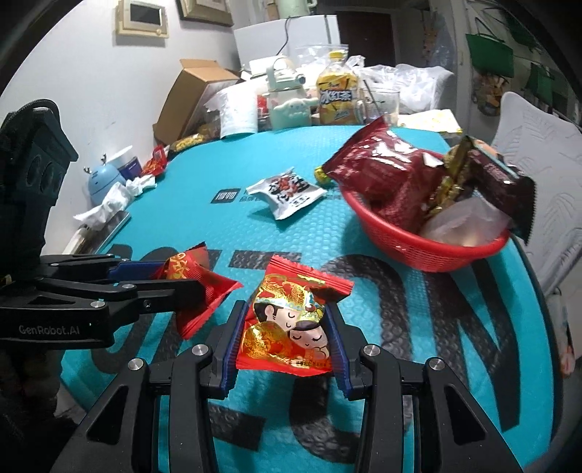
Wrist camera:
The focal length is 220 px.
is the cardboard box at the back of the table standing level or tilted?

Tilted

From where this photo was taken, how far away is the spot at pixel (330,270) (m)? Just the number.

0.20

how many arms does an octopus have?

An octopus has eight arms.

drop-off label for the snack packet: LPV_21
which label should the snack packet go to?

LPV_21

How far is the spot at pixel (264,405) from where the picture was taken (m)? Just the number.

0.12

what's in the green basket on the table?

The basket is red; it holds packaged snacks.

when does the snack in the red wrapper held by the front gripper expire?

Can't tell, no expiry date is readable in the photo.

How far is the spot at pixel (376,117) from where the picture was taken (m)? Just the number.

0.40

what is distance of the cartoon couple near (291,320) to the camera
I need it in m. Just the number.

0.10

